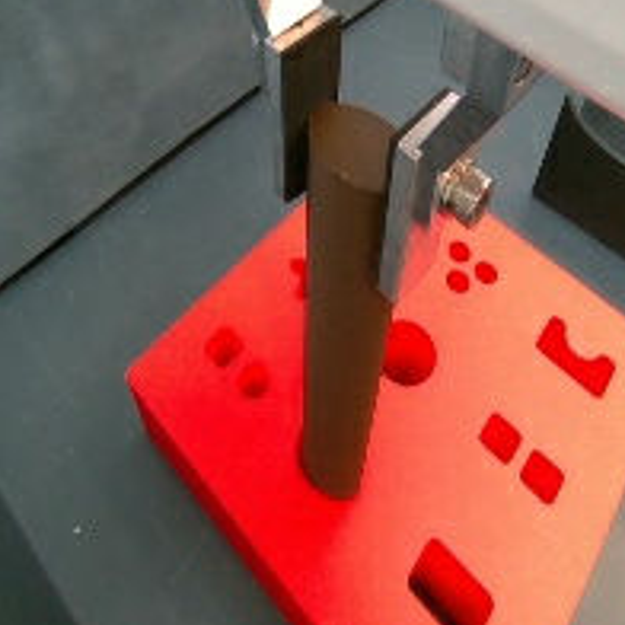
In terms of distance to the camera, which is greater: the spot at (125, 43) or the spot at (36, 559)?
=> spot at (125, 43)
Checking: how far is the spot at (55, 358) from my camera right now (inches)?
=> 13.3
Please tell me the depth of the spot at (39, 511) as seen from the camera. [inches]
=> 11.3
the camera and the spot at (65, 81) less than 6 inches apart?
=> Nope.
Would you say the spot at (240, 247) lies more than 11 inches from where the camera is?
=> Yep.
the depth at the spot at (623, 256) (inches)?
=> 15.6
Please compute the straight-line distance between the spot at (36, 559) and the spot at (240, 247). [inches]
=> 8.1
